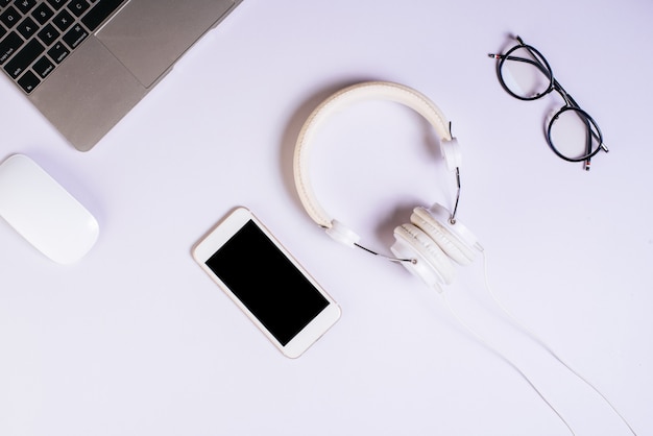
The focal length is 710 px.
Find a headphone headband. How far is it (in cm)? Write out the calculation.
Location: (343, 102)
Edges: (295, 173), (422, 94)
Span in the image = √((422 − 295)² + (173 − 94)²) = 150 px
Physical span ≈ 13.3 cm
Depth = focal length × physical span ÷ span in the image = 710 × 13.3 ÷ 150 = 63.0 cm
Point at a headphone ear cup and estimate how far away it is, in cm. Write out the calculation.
Location: (442, 236)
Edges: (413, 210), (470, 262)
Span in the image = √((470 − 413)² + (262 − 210)²) = 77 px
Physical span ≈ 6.8 cm
Depth = focal length × physical span ÷ span in the image = 710 × 6.8 ÷ 77 = 62.7 cm
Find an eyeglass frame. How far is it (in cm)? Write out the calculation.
Location: (552, 88)
Edges: (510, 49), (596, 153)
Span in the image = √((596 − 510)² + (153 − 49)²) = 135 px
Physical span ≈ 12.7 cm
Depth = focal length × physical span ÷ span in the image = 710 × 12.7 ÷ 135 = 66.8 cm
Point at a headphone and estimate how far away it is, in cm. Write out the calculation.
Location: (425, 223)
Edges: (333, 94), (454, 275)
Span in the image = √((454 − 333)² + (275 − 94)²) = 218 px
Physical span ≈ 19.3 cm
Depth = focal length × physical span ÷ span in the image = 710 × 19.3 ÷ 218 = 62.9 cm
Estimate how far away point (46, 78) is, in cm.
63.5
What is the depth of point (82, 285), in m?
0.66
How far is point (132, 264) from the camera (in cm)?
66.5
